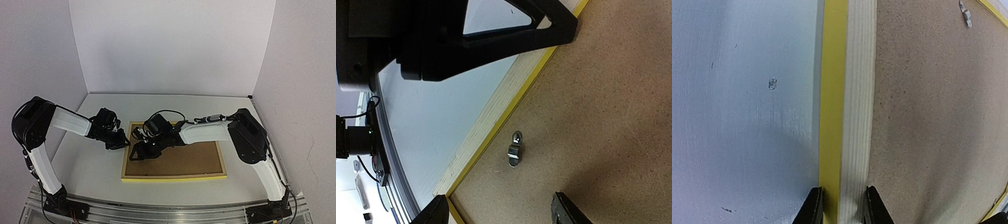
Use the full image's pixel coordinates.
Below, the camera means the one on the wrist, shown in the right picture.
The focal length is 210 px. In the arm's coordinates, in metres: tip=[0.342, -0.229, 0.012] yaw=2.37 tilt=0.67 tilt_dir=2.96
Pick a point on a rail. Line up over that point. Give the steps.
Rail: pixel (849, 69)
Where the gripper would land: (842, 196)
Error right in the picture ≈ -0.002 m
Error up in the picture ≈ 0.062 m
Picture right, in the arm's axes = (cos(yaw), sin(yaw)) = (cos(2.37), sin(2.37)) = (-0.717, 0.697)
Picture up, in the arm's axes = (-sin(yaw), cos(yaw)) = (-0.697, -0.717)
Move = error right × picture right + error up × picture up = -0.002 × (-0.717, 0.697) + 0.062 × (-0.697, -0.717) = (-0.042, -0.046) m
Target = tip + move = (0.342, -0.229) + (-0.042, -0.046) = (0.300, -0.275) m
Distance to move = √((-0.042)² + (-0.046)²) = 0.062 m
Lined up before the move (within 0.02 m)? 0.062 ≥ 0.02, so no
